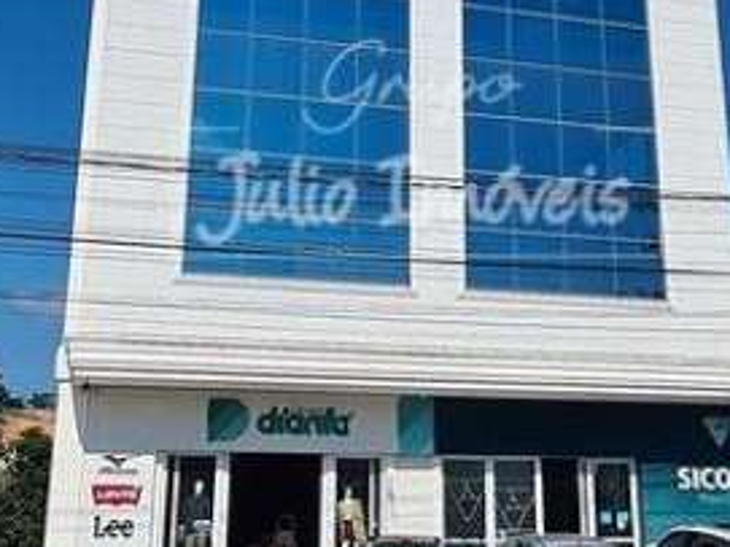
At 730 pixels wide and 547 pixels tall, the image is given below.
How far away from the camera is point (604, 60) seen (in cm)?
2959

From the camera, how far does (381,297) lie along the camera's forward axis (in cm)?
2646

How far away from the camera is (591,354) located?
2682 cm

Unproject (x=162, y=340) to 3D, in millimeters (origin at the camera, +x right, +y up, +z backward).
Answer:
(-3808, -1244, -23878)

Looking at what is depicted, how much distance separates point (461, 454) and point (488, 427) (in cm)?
80

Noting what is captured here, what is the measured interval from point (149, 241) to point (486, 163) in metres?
7.91

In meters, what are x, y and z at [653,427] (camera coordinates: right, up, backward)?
(6.23, -3.29, -27.07)

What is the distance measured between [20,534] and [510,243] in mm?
41746

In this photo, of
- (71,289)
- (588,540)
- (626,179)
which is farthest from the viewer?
(626,179)

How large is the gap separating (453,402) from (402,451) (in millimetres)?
1451

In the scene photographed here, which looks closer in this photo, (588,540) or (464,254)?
(588,540)

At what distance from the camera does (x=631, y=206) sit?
28.8 metres

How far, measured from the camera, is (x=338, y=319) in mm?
25906

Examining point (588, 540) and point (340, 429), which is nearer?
point (588, 540)

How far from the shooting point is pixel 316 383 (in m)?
24.4

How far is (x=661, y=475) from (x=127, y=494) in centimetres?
1120

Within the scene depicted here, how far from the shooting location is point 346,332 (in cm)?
2582

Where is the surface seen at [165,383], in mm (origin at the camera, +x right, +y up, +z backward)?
(-3703, -2025, -23623)

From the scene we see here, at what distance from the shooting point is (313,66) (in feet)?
90.4

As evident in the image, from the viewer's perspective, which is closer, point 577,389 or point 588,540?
point 588,540

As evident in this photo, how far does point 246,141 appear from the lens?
2661 centimetres

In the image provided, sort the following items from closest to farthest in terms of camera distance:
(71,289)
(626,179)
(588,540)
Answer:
1. (588,540)
2. (71,289)
3. (626,179)

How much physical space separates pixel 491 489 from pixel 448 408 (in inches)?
73.7
